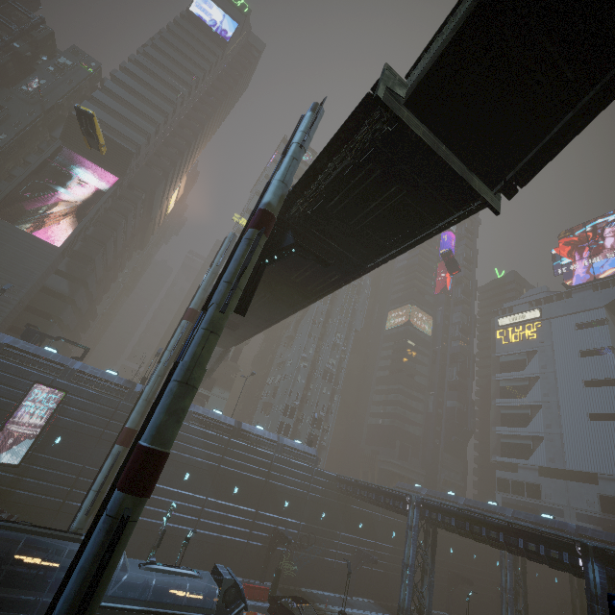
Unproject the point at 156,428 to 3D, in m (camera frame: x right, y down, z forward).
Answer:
(-4.10, 3.27, 8.33)

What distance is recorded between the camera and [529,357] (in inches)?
2648

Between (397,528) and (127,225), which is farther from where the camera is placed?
(127,225)

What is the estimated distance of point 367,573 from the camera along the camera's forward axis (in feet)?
128

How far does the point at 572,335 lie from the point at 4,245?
95122 millimetres

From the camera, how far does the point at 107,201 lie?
46.9 metres

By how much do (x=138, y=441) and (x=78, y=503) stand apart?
27717 millimetres

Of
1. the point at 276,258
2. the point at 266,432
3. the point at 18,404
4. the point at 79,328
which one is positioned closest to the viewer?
the point at 276,258

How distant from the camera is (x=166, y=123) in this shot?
5412 cm

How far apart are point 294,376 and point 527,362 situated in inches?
2030

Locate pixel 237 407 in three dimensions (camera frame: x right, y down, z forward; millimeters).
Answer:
(-16808, 24227, 74188)

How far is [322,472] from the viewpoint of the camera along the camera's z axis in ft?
130

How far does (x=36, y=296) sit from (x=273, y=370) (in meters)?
41.1

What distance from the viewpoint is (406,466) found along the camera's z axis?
63.8 meters

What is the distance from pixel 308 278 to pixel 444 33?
11.2 m

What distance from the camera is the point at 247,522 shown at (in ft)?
110

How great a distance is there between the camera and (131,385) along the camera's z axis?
32188 millimetres

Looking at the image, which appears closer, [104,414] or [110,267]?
[104,414]

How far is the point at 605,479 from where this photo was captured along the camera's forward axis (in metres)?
48.5

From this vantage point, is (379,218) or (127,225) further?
(127,225)

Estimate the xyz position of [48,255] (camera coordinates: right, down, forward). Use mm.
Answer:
(-34030, -6882, 40406)

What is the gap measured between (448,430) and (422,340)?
22004mm

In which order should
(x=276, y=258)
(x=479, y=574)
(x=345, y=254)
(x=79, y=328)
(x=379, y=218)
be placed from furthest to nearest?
(x=79, y=328) → (x=479, y=574) → (x=345, y=254) → (x=276, y=258) → (x=379, y=218)
